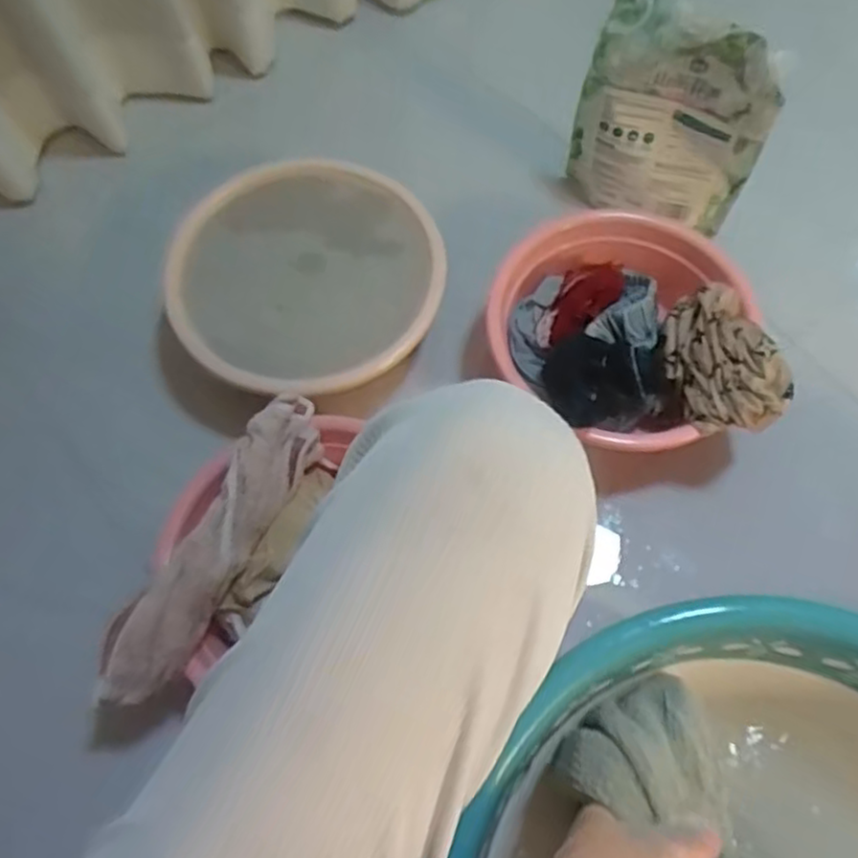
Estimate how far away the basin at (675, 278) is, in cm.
81.3
